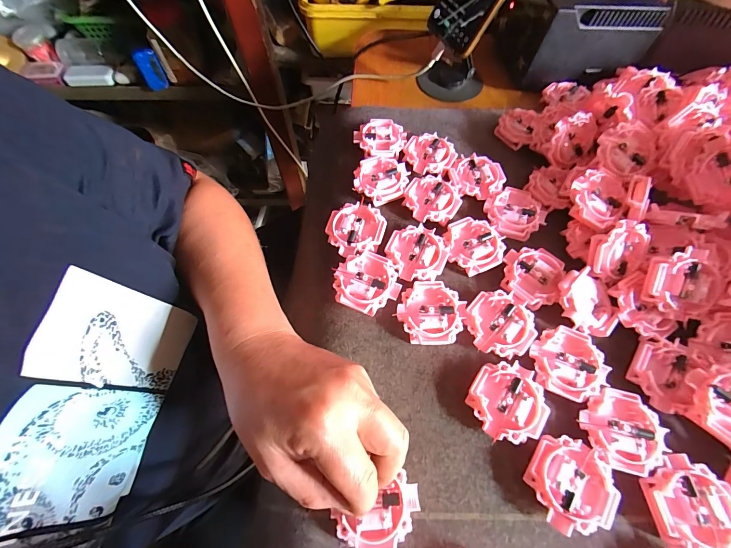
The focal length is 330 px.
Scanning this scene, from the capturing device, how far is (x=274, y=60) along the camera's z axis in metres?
0.539

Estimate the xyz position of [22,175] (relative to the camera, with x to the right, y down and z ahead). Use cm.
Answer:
(-17.9, -5.1, 17.1)

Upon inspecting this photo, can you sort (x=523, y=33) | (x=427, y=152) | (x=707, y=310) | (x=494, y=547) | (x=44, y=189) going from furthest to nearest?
1. (x=523, y=33)
2. (x=427, y=152)
3. (x=707, y=310)
4. (x=494, y=547)
5. (x=44, y=189)

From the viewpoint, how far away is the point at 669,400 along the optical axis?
0.240m

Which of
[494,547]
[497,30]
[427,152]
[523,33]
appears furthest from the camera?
[497,30]

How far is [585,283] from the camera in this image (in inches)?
10.66

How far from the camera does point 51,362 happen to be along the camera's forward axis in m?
0.183

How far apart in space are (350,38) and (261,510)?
60.0 cm

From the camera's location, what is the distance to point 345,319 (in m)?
0.274

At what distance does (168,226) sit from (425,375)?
243 mm

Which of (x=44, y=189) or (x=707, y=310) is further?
(x=707, y=310)

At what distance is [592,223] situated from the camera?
0.969ft

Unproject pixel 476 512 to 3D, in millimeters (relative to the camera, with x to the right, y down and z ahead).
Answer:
(73, 158, 218)

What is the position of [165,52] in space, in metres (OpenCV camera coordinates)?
(-0.377, -0.418, 0.617)

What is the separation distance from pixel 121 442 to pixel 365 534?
0.579ft

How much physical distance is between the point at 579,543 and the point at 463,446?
3.44 inches

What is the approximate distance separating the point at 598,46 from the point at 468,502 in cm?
48.5

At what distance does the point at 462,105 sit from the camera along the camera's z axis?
0.403m

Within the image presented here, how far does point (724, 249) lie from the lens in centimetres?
26.5

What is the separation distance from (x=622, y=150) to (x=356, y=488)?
0.355 meters

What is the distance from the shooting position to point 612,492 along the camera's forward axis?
212 millimetres

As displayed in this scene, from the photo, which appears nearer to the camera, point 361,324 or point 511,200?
point 361,324

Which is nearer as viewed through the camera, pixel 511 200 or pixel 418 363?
pixel 418 363
